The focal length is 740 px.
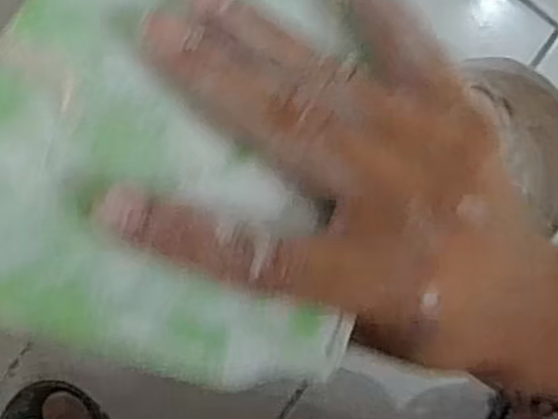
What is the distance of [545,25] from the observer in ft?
2.30

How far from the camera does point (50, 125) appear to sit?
7.74 inches

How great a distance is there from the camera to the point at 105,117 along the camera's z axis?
0.668 feet

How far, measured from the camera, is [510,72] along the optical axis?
0.65 m

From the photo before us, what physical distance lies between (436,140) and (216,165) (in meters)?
0.07

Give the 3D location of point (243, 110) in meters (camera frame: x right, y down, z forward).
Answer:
(-0.010, -0.028, 0.206)

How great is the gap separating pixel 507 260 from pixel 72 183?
0.13 m

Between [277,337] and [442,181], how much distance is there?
0.06m

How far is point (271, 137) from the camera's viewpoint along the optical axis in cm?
20.7

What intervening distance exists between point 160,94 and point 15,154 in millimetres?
45

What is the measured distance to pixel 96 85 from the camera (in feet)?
0.67

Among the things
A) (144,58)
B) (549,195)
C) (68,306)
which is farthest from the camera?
(549,195)

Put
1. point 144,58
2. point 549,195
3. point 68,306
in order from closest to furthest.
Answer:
point 68,306 < point 144,58 < point 549,195

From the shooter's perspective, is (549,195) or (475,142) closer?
(475,142)

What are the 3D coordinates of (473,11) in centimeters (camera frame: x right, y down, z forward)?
(17.8, -18.2, 68.3)

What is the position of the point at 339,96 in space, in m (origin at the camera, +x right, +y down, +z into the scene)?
(0.017, -0.033, 0.215)

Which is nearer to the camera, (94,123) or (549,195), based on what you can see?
(94,123)

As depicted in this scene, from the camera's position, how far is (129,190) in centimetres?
18.9

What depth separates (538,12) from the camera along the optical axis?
0.69m

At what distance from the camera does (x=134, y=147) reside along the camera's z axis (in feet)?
0.67

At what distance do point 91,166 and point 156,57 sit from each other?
37 millimetres

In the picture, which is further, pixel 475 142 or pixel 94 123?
pixel 475 142
